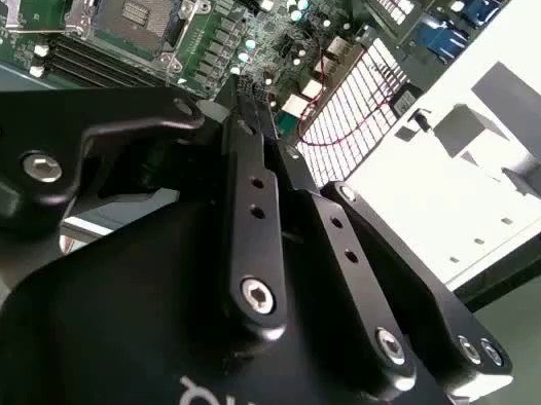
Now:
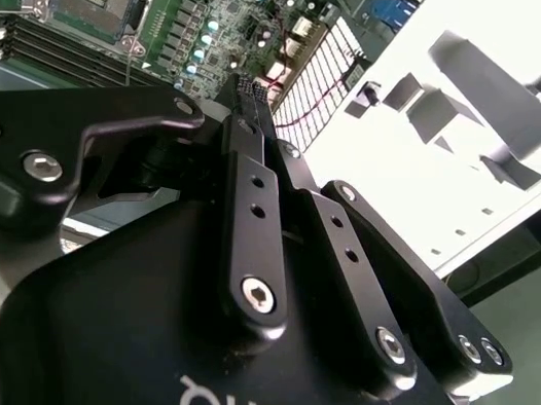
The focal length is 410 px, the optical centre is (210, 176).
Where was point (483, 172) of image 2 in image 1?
[505, 183]
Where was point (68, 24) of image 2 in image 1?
[108, 41]
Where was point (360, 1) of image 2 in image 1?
[407, 30]
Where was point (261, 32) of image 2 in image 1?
[296, 50]
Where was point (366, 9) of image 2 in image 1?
[414, 38]
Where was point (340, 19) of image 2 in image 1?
[378, 40]
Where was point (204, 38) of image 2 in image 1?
[240, 55]
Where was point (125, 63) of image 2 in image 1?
[163, 79]
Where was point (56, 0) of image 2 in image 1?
[98, 19]
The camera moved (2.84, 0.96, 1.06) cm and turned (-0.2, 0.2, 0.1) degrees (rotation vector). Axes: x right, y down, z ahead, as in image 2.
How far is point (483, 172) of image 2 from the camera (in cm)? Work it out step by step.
In image 1: (505, 183)
Lens distortion: small
Without the rotation = (505, 183) rotated by (0.2, -0.2, -0.1) degrees = (503, 181)
Shift in x = 503 - 483 = 20 px
Pixels from centre = 503 - 210 = 293 px
Depth = (focal length * move right - pixels from centre * move ahead) / shift = (410 * 2.84 - 293 * 1.06) / 20 = (1164.4 - 310.58) / 20 = 853.82 / 20 = 42.7 cm
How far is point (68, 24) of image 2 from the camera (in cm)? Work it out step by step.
In image 1: (108, 41)
Lens distortion: small
Without the rotation = (108, 41) rotated by (0.2, -0.2, -0.1) degrees = (106, 39)
Shift in x = 106 - 68 = 38 px
Pixels from centre = 106 - 210 = -104 px
Depth = (focal length * move right - pixels from centre * move ahead) / shift = (410 * 2.84 - (-104) * 1.06) / 38 = (1164.4 - (-110.24)) / 38 = 1274.64 / 38 = 33.5 cm
